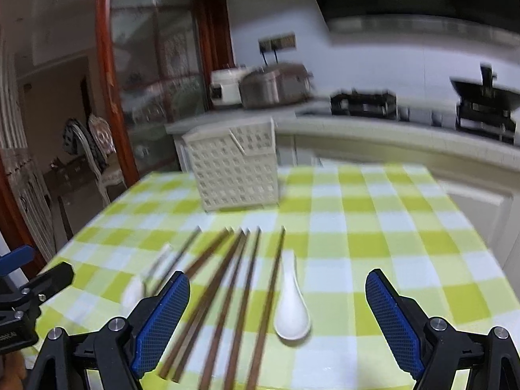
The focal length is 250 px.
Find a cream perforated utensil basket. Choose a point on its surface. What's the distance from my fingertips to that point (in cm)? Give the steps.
Where the fingertips would meet: pixel (280, 277), depth ≈ 12.9 cm
Cream perforated utensil basket: pixel (237, 168), depth ≈ 40.3 cm
Ahead = object depth − fingertip depth = 40.3 − 12.9 = 27.4 cm
Right of the fingertips ≈ -7.0 cm
Down from the fingertips ≈ -10.7 cm
Straight-line distance = √(ahead² + right² + down²) = √(27.4² + (-7.0)² + (-10.7)²) = 30.2 cm
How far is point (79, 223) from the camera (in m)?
2.146
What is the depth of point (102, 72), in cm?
85.7
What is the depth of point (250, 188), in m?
0.426
